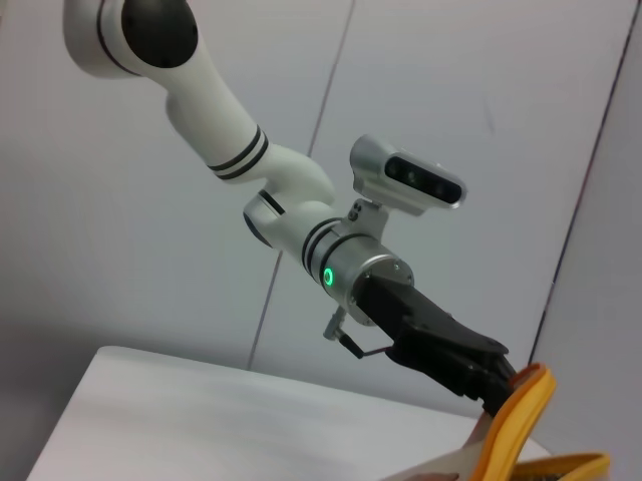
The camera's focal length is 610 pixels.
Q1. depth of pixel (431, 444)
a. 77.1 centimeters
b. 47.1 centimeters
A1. a

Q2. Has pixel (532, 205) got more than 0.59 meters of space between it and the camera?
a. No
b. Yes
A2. b

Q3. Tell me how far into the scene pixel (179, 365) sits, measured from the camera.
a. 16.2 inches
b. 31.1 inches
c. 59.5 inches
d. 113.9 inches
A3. b

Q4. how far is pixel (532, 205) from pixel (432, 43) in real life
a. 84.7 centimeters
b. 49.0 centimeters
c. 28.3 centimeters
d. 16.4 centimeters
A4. c

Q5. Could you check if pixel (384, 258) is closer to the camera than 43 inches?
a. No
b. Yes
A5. b

